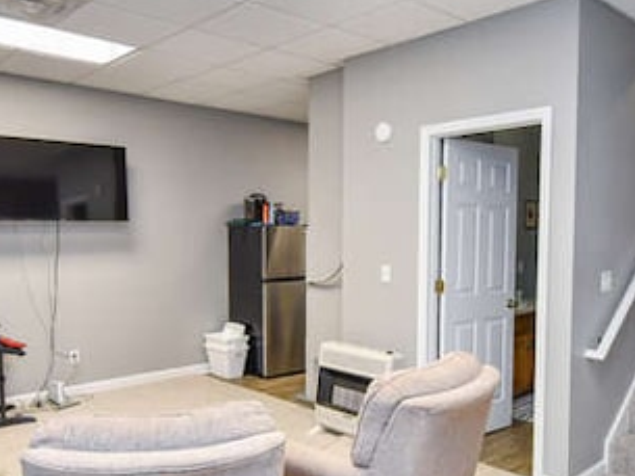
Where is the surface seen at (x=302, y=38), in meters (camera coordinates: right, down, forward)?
(-0.08, -1.28, 3.87)

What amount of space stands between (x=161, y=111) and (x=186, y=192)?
792 mm

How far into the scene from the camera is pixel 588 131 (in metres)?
3.15

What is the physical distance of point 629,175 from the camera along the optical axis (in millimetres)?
3512

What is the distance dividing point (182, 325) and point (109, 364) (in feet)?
2.47

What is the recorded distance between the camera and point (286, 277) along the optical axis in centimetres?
588

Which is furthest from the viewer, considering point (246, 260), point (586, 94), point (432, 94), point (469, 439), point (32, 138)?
point (246, 260)

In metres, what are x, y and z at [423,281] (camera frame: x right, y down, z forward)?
(0.70, 0.29, 3.85)

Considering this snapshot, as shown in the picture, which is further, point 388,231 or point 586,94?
point 388,231

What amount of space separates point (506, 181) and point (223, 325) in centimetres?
329

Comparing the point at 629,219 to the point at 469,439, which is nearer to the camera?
the point at 469,439

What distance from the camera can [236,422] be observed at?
1667 mm

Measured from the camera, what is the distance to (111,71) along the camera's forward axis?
4.81m

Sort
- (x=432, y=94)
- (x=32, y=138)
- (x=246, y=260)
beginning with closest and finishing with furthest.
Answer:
(x=432, y=94) < (x=32, y=138) < (x=246, y=260)

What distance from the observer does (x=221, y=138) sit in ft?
20.2

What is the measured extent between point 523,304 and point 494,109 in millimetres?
2032

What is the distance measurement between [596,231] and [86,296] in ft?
13.7

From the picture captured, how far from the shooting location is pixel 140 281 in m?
5.69

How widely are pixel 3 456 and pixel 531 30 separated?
4.08m

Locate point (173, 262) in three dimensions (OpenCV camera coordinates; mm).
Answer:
(-1363, 244, 5883)

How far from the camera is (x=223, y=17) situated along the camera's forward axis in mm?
3540

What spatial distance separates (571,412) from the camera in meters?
3.14

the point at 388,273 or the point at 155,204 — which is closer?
the point at 388,273
